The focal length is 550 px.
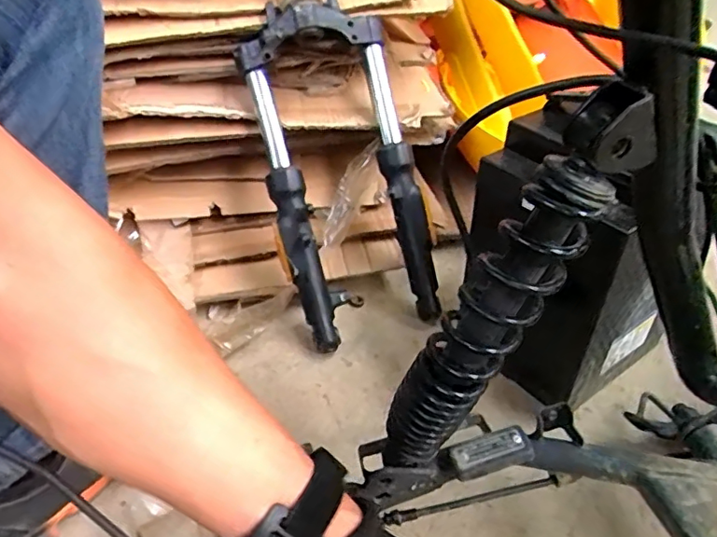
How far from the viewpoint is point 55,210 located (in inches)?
9.22

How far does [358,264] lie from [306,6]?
12.05 inches

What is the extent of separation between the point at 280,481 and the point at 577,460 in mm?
253

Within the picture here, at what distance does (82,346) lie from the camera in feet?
0.771

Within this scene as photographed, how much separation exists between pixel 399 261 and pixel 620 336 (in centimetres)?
27.0

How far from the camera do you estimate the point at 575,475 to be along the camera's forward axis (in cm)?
42.8

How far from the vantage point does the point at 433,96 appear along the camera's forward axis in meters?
0.728

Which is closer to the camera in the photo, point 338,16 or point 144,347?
point 144,347

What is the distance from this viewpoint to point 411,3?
0.654 metres

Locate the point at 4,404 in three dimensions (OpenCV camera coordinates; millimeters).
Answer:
(-153, 59, 238)

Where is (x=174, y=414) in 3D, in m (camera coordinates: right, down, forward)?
(-0.084, 0.067, 0.251)

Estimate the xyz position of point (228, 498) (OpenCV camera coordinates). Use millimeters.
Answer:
(-62, 110, 263)

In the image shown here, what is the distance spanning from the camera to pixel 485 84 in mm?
794

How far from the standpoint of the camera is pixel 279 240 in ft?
2.077

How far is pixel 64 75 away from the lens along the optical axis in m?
0.327

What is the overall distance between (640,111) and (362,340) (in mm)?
460

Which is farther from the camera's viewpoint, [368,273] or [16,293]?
[368,273]

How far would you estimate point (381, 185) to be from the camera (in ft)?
2.428

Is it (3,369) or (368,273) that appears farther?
(368,273)

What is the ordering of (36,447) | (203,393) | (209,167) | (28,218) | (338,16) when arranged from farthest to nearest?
(209,167) > (338,16) > (36,447) > (203,393) > (28,218)

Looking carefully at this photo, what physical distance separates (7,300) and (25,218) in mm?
34

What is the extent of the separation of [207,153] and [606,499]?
22.53 inches

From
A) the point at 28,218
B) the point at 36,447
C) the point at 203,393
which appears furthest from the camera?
the point at 36,447
